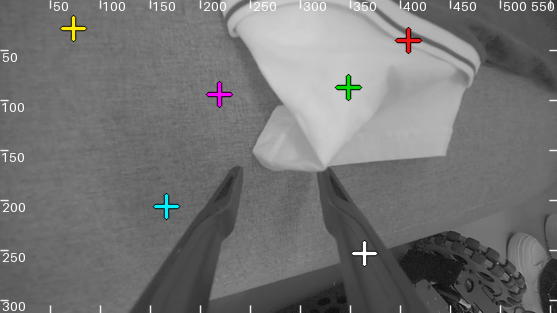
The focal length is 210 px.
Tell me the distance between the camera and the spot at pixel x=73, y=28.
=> Somewhere near 82 millimetres.
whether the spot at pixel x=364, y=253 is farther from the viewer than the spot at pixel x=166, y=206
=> nope
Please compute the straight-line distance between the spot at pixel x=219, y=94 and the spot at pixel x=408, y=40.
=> My estimate is 98 millimetres.
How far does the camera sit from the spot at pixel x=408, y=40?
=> The camera is 105 millimetres from the spot at pixel x=408, y=40.
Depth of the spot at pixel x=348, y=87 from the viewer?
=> Depth: 76 millimetres.
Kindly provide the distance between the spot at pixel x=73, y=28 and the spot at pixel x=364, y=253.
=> It's about 138 millimetres.
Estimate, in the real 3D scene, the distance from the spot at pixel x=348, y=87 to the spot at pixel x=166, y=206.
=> Approximately 93 millimetres.
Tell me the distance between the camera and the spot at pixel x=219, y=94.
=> Approximately 97 millimetres.
